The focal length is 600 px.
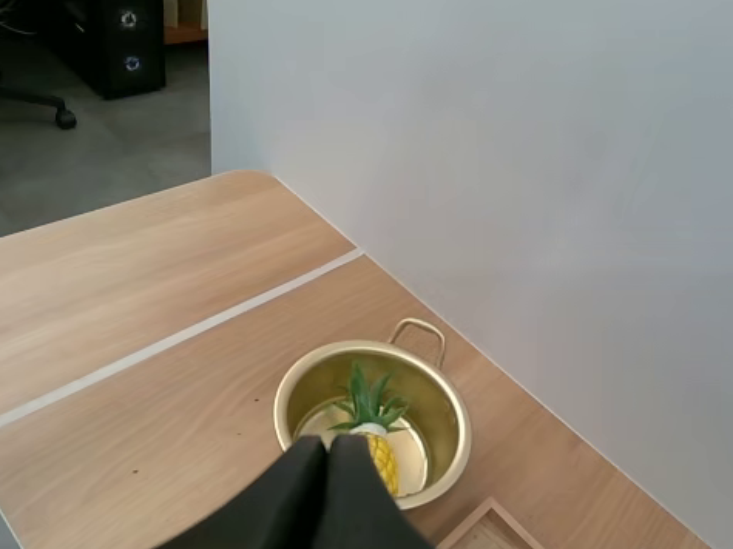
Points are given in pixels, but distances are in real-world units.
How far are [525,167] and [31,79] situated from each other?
7.383ft

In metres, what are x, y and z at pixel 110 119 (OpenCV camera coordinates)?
(-0.887, -0.537, 2.138)

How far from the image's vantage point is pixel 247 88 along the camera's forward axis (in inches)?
31.72

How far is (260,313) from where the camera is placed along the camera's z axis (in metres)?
0.647

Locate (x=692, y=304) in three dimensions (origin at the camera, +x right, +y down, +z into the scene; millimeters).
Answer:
(262, 24, 465)

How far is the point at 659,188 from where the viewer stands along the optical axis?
1.482ft

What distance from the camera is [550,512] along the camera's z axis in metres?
0.531

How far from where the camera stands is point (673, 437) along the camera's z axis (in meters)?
0.520

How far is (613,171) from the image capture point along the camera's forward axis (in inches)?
18.71

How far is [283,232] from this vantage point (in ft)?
2.476

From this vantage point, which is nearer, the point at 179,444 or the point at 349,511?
the point at 349,511

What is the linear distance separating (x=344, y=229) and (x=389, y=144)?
0.497ft

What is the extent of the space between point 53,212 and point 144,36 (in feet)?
2.626

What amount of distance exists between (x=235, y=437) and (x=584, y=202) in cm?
36.7

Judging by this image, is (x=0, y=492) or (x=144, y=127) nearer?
(x=0, y=492)

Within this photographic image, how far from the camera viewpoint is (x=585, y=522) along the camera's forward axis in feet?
1.736

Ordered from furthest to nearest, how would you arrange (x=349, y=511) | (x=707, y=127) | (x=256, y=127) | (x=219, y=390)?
1. (x=256, y=127)
2. (x=219, y=390)
3. (x=707, y=127)
4. (x=349, y=511)

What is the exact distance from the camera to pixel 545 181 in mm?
525

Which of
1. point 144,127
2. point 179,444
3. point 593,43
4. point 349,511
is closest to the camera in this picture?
point 349,511

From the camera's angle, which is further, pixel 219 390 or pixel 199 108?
pixel 199 108

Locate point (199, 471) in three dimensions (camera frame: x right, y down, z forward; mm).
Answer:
(-140, 166, 503)

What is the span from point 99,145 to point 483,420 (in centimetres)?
182.7

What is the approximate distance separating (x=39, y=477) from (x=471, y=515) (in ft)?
1.144
